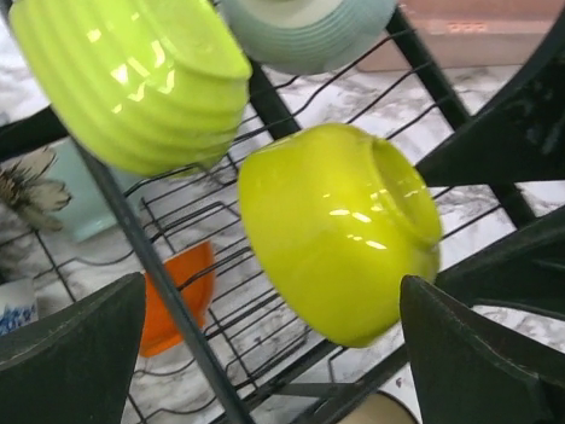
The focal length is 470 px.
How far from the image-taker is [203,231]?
1.510 feet

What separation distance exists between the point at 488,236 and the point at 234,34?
17.06 inches

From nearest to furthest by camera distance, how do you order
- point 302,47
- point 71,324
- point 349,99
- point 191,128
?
point 71,324 < point 191,128 < point 302,47 < point 349,99

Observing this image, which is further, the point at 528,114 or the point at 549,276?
the point at 528,114

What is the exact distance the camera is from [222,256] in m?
0.46

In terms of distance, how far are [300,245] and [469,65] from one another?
0.60 metres

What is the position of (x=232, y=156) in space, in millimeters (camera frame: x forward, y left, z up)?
(497, 52, 58)

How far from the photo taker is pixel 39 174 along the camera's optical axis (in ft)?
1.06

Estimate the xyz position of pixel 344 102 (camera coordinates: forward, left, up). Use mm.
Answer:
(576, -76, 133)

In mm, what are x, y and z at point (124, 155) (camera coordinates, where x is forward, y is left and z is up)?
(196, 65, 23)

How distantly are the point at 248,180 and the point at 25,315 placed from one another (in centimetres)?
18.9

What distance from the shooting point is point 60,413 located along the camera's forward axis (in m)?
0.09

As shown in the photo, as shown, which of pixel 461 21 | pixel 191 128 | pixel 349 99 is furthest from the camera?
pixel 349 99

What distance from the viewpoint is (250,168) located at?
8.13 inches

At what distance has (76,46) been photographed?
188 mm

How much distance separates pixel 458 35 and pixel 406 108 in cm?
10.9

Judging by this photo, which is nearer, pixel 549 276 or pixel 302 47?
pixel 549 276

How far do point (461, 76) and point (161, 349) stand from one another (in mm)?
552

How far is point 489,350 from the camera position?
8.5cm

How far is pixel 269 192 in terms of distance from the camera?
0.20 m

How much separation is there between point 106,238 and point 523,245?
359 mm

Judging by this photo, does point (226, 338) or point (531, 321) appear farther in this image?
point (531, 321)

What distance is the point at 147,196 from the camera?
455mm
